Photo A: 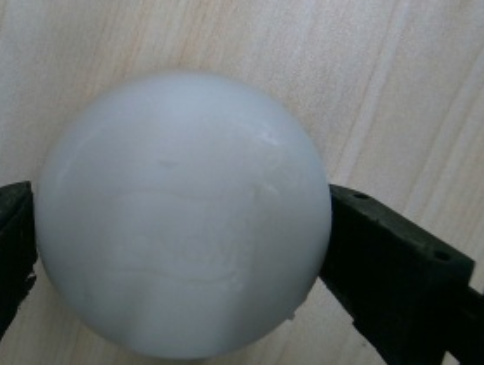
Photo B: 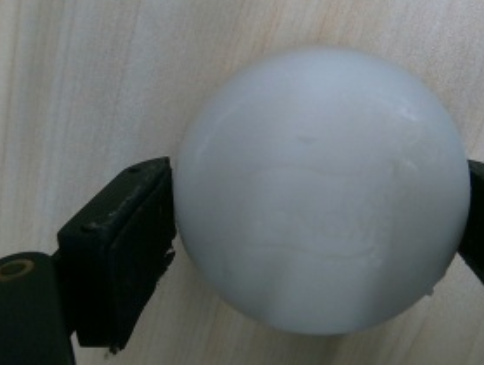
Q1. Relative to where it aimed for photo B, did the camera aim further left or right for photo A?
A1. Right

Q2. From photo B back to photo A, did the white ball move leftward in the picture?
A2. Yes

